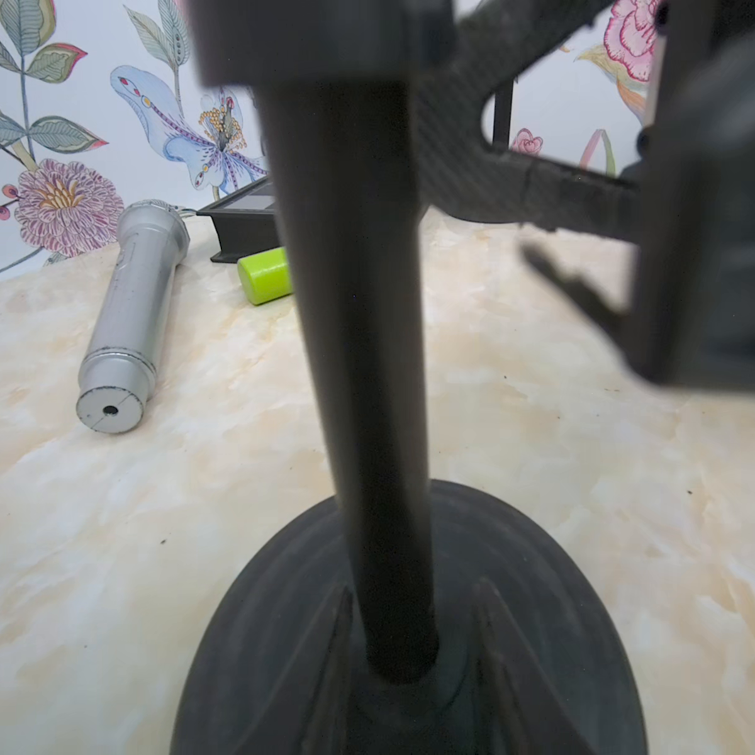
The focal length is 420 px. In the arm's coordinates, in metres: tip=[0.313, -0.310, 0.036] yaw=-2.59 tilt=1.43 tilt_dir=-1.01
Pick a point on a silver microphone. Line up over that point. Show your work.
Silver microphone: at (119, 368)
Where the gripper would land: (420, 683)
Offset right in the image ≈ -0.138 m
Offset up in the image ≈ 0.112 m
Image right, in the arm's axes = (cos(yaw), sin(yaw)) = (cos(-2.59), sin(-2.59)) = (-0.852, -0.524)
Image up, in the arm's axes = (-sin(yaw), cos(yaw)) = (0.524, -0.852)
Move = offset right · image right + offset up · image up = -0.138 · (-0.852, -0.524) + 0.112 · (0.524, -0.852) = (0.176, -0.023) m
Goal = tip + move = (0.313, -0.310) + (0.176, -0.023) = (0.489, -0.333) m
Length of the move = √(0.176² + (-0.023)²) = 0.177 m
Lined up already (within 0.02 m)? 0.177 ≥ 0.02, so no
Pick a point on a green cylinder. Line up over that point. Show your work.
Green cylinder: at (265, 281)
Where the gripper would land: (420, 683)
Offset right in the image ≈ -0.101 m
Offset up in the image ≈ 0.217 m
Image right, in the arm's axes = (cos(yaw), sin(yaw)) = (cos(-2.59), sin(-2.59)) = (-0.852, -0.524)
Image up, in the arm's axes = (-sin(yaw), cos(yaw)) = (0.524, -0.852)
Move = offset right · image right + offset up · image up = -0.101 · (-0.852, -0.524) + 0.217 · (0.524, -0.852) = (0.200, -0.132) m
Goal = tip + move = (0.313, -0.310) + (0.200, -0.132) = (0.513, -0.442) m
Length of the move = √(0.200² + (-0.132)²) = 0.240 m
Lined up already (within 0.02 m)? 0.240 ≥ 0.02, so no
